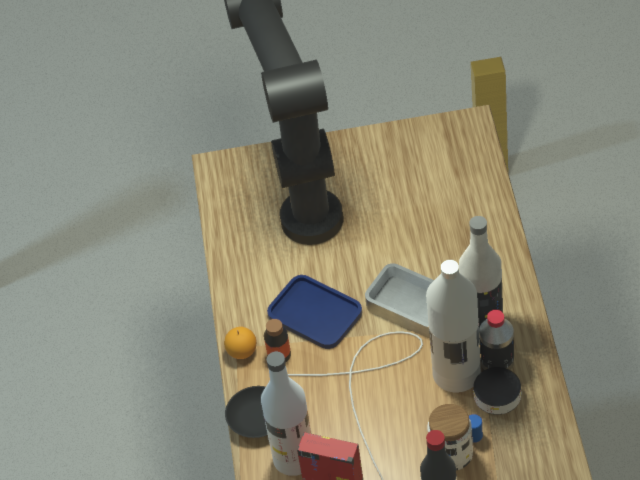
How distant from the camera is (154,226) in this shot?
5049 mm

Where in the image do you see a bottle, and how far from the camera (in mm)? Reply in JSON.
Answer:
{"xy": [453, 329], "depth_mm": 3375}

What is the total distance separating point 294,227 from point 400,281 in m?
0.237

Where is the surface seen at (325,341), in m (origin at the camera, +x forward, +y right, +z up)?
(3.605, 0.010, -0.188)

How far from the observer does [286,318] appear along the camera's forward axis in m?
3.660

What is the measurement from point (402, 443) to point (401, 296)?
32.7 cm

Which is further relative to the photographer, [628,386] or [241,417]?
[628,386]

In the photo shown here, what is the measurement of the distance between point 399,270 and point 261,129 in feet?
5.328

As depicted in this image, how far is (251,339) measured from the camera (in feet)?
11.756

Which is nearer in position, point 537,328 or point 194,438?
point 537,328

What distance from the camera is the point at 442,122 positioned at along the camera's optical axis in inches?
155.27

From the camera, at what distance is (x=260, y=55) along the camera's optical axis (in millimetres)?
3563

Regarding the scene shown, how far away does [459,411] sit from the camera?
336.5 centimetres

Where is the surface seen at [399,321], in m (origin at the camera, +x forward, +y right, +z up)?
(3.620, 0.148, -0.151)

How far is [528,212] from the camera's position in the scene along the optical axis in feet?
16.283

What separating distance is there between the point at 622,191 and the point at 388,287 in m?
1.461

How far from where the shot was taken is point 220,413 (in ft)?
15.286

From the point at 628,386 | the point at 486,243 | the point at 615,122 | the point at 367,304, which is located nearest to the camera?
the point at 486,243
